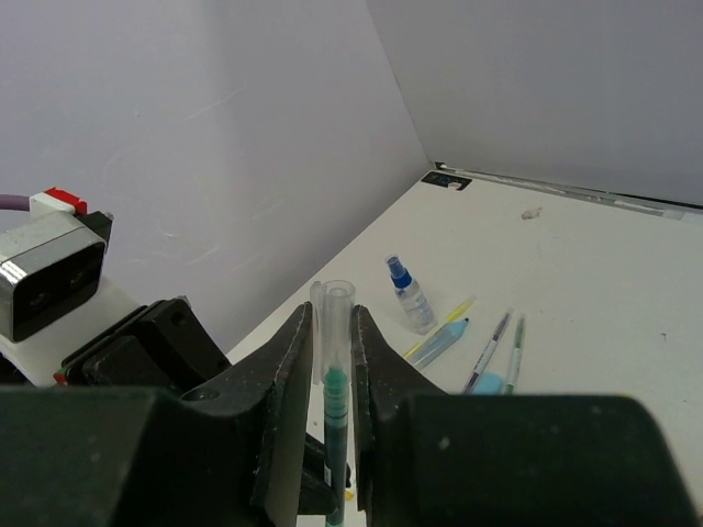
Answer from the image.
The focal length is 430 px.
how much to nudge the hand left or right for the blue-capped spray bottle
Options: right by 3.2 inches | left by 3.2 inches

right by 3.2 inches

Tell me whether the blue block is left or right of the end effector.
Options: right | left

right

Forward distance along the gripper's pointing direction, fingertips to the blue-capped spray bottle?
Options: 4.4 inches | 9.2 inches | 3.1 inches | 6.4 inches

9.2 inches

